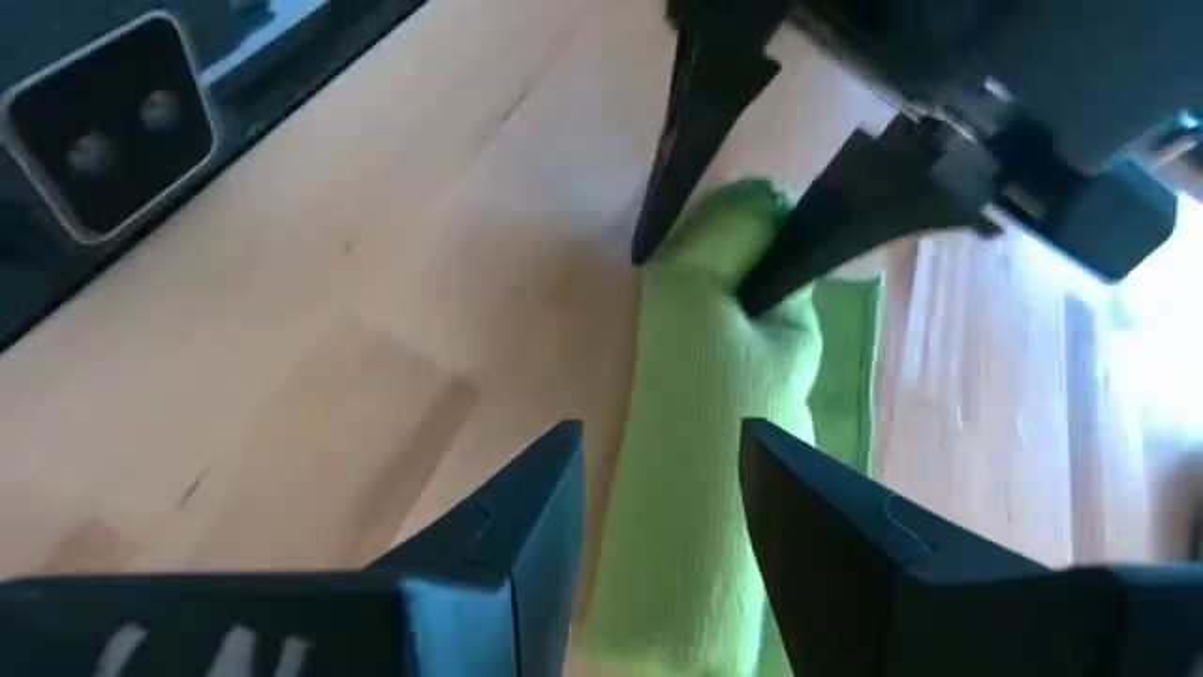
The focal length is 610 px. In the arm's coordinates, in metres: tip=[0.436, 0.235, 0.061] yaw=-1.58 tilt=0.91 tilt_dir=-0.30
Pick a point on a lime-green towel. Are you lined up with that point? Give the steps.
Lime-green towel: at (679, 621)
Where the gripper would land if it went straight down: (566, 517)
Offset right in the image ~ 0.026 m
Offset up in the image ~ -0.026 m
Image right, in the arm's axes = (cos(yaw), sin(yaw)) = (cos(-1.58), sin(-1.58)) = (-0.009, -1.000)
Image up, in the arm's axes = (-sin(yaw), cos(yaw)) = (1.000, -0.009)
Move = offset right * image right + offset up * image up = 0.026 * (-0.009, -1.000) + (-0.026) * (1.000, -0.009) = (-0.026, -0.026) m
Target = tip + move = (0.436, 0.235) + (-0.026, -0.026) = (0.410, 0.209) m
Length of the move = sqrt((-0.026)**2 + (-0.026)**2) = 0.037 m
Lined up (within 0.02 m)? 0.037 >= 0.02, so no
